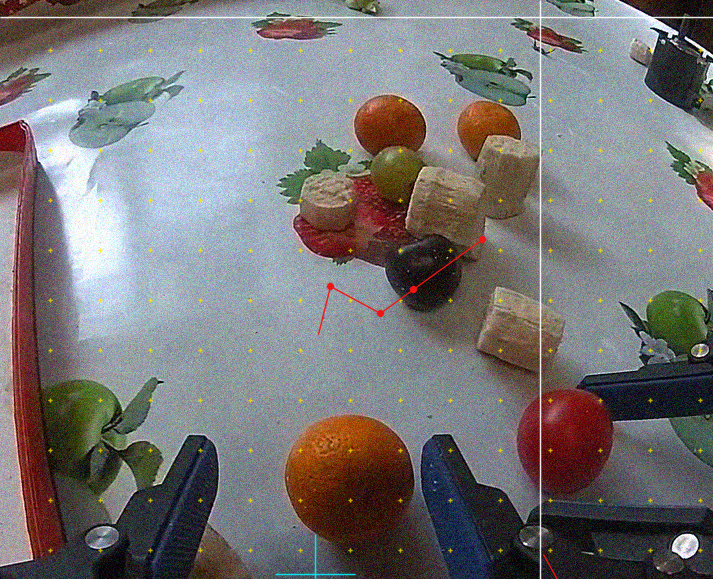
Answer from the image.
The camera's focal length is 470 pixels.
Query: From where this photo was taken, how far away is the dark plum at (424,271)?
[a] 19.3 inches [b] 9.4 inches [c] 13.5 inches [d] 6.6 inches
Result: [d]
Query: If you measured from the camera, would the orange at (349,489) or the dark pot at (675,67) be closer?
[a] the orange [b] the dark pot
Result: [a]
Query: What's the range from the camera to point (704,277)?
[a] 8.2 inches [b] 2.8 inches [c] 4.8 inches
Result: [a]
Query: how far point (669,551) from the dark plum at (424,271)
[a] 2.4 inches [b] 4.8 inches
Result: [b]
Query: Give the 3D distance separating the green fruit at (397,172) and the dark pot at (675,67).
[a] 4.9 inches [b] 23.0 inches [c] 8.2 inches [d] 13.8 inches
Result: [d]
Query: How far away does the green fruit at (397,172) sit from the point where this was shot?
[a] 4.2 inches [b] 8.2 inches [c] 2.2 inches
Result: [b]
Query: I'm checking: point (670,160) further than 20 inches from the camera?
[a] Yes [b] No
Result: [b]
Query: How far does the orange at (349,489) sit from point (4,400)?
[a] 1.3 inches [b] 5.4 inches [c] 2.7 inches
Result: [b]
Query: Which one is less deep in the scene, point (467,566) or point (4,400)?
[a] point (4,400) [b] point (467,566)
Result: [b]
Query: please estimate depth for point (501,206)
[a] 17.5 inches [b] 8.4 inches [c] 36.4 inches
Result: [b]
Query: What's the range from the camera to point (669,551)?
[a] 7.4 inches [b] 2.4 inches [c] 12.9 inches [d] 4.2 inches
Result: [b]
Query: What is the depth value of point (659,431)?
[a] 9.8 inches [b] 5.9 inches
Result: [b]
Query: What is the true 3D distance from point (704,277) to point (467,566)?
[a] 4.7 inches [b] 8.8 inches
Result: [b]
